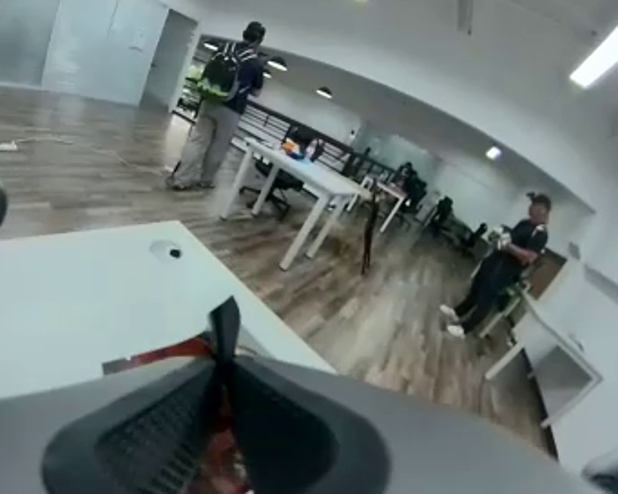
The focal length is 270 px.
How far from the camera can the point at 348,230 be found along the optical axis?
3865mm

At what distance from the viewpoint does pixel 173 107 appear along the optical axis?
5085mm

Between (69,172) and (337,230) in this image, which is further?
(337,230)

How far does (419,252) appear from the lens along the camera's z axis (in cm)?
493.5

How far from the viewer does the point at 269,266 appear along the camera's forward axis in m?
2.079

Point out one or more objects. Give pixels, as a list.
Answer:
- red packet (216, 478)

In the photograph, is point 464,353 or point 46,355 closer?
point 46,355

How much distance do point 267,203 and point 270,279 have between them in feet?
4.818

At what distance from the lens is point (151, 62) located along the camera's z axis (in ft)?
13.740

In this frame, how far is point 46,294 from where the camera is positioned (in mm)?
242

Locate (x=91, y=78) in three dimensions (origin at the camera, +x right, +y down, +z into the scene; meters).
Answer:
(-3.810, -3.138, 3.387)

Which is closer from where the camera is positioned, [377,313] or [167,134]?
[377,313]

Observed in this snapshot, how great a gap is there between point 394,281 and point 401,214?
3517 mm

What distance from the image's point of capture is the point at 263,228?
257.3 cm

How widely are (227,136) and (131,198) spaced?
3.571 feet

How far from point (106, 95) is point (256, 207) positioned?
14.061ft

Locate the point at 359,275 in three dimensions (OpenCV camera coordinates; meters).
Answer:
(0.505, 0.287, 2.808)

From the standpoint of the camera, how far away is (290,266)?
224.4 centimetres
